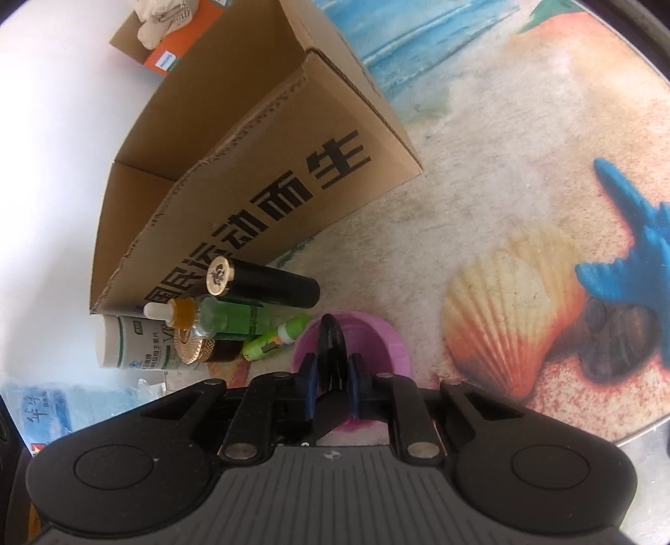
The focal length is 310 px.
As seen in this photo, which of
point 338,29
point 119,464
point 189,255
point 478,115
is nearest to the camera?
point 119,464

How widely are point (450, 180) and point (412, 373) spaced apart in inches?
4.69

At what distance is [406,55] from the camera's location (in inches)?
8.19

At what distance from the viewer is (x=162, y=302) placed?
272 mm

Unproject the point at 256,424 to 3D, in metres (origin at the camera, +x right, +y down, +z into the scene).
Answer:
(-0.017, 0.032, 0.066)

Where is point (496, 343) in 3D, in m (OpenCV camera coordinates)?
(0.087, 0.030, 0.149)

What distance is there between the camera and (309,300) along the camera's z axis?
219 mm

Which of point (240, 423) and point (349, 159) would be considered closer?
point (240, 423)

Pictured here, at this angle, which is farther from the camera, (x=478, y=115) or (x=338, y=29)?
(x=338, y=29)

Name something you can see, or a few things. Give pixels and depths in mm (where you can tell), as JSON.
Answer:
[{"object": "beach-print worktop", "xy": [481, 209], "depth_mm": 163}, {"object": "pink cup", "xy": [377, 335]}]

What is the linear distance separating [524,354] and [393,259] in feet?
0.321

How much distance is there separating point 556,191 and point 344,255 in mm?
144

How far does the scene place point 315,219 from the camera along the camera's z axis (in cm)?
21.2

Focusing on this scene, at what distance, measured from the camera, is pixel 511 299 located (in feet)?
0.485

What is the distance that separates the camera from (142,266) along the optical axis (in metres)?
0.201

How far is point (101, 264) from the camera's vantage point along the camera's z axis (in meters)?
0.278

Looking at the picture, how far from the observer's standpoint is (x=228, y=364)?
10.94 inches

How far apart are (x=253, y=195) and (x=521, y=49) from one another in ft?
0.727
